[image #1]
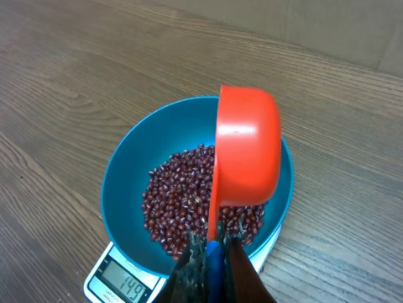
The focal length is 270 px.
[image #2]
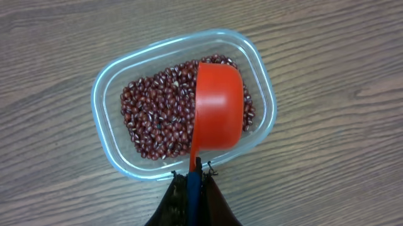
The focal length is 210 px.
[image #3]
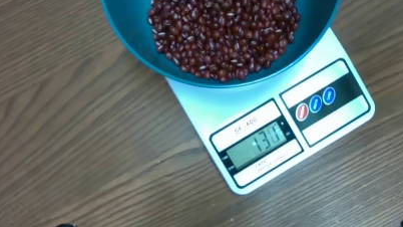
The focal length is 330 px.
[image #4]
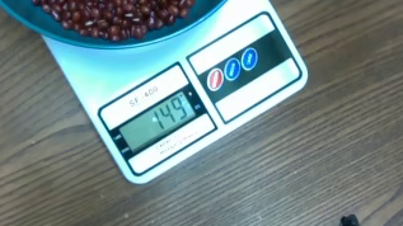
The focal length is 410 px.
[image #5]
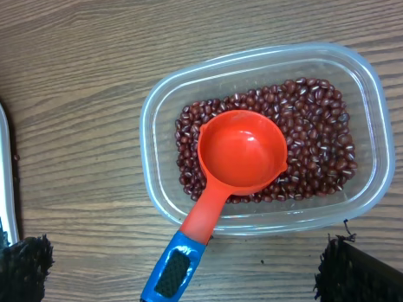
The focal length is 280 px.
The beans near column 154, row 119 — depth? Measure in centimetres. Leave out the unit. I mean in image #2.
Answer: 20.8
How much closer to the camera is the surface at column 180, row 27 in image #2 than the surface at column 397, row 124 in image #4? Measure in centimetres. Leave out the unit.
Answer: 7.4
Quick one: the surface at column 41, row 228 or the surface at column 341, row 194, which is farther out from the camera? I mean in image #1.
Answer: surface at column 41, row 228
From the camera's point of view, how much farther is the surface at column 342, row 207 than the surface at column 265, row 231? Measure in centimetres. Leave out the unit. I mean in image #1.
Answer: 4.9
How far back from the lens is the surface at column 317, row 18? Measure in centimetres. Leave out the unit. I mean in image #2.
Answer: 27.4
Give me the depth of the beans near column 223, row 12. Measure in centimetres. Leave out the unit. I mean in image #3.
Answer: 26.3
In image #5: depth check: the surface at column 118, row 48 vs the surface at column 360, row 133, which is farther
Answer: surface at column 118, row 48
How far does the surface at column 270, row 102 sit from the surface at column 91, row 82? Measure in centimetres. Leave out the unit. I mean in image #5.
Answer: 18.8
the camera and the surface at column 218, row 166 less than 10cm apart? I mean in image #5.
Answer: No
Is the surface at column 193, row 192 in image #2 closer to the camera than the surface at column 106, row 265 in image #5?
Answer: Yes
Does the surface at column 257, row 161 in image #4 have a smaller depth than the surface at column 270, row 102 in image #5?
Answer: No
